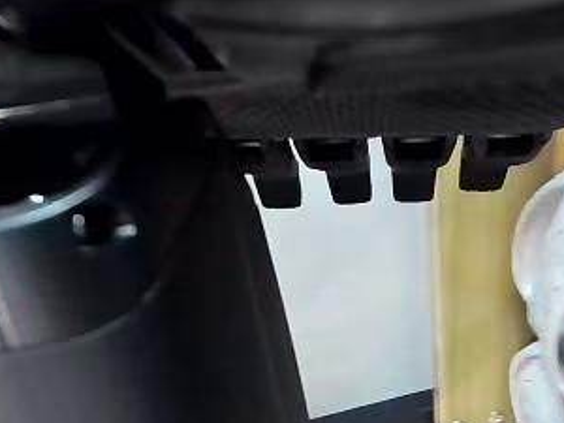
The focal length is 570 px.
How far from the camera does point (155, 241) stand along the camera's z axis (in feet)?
0.177

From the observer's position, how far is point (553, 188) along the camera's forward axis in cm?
24.1

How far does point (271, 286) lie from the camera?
0.240 ft

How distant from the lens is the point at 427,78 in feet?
0.186

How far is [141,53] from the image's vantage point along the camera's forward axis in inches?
2.17

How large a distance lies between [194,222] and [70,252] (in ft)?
0.042

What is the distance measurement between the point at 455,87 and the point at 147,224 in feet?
0.110

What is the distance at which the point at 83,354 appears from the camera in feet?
0.169

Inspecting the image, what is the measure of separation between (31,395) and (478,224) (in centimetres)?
25.1

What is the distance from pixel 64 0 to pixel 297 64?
2.0 cm

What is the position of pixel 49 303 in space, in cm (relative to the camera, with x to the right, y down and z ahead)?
(-2.0, 0.8, 5.0)

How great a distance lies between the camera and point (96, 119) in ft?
0.177

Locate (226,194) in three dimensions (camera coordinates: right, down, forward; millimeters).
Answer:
(-6, -2, 65)

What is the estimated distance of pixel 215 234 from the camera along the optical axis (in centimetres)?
6.1

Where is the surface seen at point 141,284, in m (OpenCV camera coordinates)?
(-0.013, 0.007, 0.053)

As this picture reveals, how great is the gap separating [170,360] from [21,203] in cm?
1.9

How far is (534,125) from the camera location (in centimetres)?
6.7
